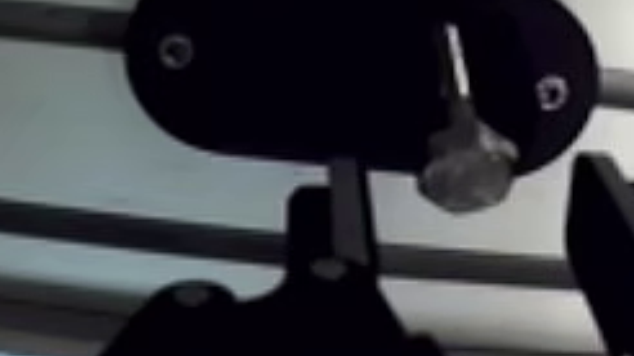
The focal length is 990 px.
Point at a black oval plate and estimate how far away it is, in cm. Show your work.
Position in the image: (240, 65)
Endpoints: (125, 38), (599, 88)
Size in the image = √((599 − 125)² + (88 − 38)²) = 477 px
Actual size ≈ 10.4 cm
Distance from the camera = focal length × actual size ÷ size in the image = 990 × 10.4 ÷ 477 = 21.6 cm
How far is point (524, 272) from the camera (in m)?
0.244
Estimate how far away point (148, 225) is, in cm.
23.9
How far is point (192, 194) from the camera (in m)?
0.230
